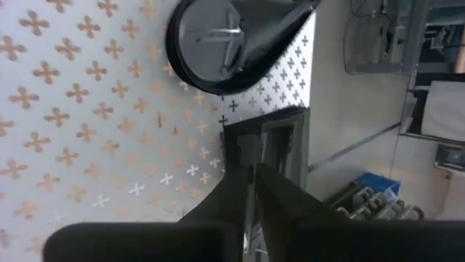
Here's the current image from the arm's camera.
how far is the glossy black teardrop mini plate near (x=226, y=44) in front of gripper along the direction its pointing Still 0.022 m.
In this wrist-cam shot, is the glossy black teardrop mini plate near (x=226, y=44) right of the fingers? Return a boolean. false
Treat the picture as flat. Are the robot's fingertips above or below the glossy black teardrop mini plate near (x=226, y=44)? The robot's fingertips appear below the glossy black teardrop mini plate near (x=226, y=44) in the picture.
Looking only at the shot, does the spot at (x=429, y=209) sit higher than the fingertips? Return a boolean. False.
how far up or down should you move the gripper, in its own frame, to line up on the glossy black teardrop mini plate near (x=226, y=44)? The gripper should go 0.056 m up.
